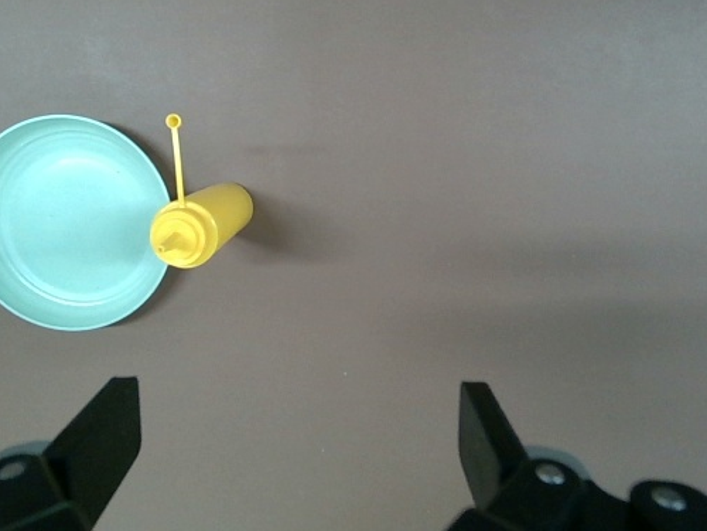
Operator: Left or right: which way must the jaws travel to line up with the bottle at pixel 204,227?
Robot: Left.
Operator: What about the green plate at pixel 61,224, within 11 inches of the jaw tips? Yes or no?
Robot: No.
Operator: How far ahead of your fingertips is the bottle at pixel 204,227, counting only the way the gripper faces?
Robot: 21.0 centimeters.
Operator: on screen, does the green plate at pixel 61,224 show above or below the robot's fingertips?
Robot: Above.
